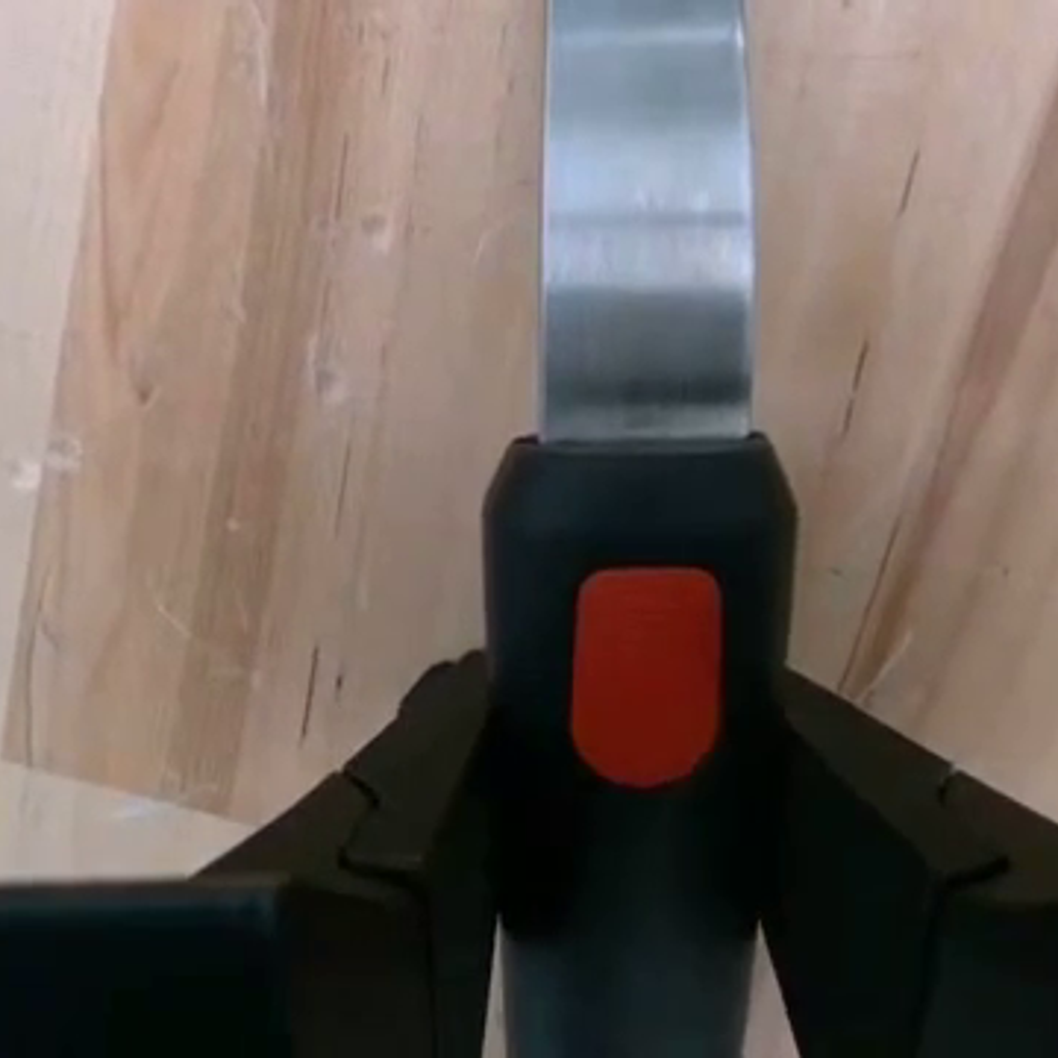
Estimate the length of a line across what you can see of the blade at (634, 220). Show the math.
Actual size ≈ 1.7 cm
Edges: (545, 220), (750, 220)
Apparent size = 750 - 545 = 205 px
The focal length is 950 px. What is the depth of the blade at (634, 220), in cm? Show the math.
Distance = focal length · actual size / apparent size = 950 · 1.7 / 205 = 7.9 cm
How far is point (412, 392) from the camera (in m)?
0.101
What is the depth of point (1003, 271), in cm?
9.7
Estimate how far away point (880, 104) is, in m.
0.093
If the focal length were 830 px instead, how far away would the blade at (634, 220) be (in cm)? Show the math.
Distance = focal length · actual size / apparent size = 830 · 1.7 / 205 = 6.9 cm
